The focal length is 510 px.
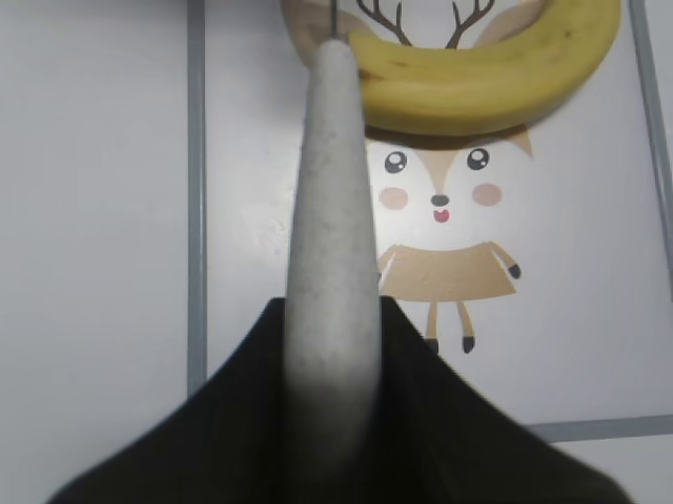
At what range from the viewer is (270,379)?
0.277 ft

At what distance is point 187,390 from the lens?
8.79 inches

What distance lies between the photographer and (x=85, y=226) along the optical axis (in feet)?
0.77

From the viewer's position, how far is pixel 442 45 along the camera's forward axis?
0.817 feet

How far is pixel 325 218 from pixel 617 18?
0.20m

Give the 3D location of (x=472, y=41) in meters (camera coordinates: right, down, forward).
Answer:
(0.065, -0.092, 0.250)

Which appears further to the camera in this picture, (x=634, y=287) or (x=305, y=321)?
(x=634, y=287)

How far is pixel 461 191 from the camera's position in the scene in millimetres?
238

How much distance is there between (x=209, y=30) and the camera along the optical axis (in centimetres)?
24.9

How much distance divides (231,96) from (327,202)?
0.530ft

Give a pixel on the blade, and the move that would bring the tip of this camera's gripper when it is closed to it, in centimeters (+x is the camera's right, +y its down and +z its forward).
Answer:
(334, 211), offset (0.1, -3.0, -2.2)

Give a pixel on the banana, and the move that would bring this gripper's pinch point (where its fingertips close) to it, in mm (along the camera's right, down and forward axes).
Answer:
(484, 72), offset (62, -92, 95)

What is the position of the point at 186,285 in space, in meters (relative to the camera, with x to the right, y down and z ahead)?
(-0.068, 0.024, 0.233)

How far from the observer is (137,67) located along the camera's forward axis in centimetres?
24.8

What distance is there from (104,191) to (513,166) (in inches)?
7.44

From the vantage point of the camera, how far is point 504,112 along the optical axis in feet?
0.71

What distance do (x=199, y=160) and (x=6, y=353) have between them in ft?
0.39

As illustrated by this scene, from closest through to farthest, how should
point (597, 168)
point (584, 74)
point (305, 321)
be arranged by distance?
point (305, 321)
point (584, 74)
point (597, 168)
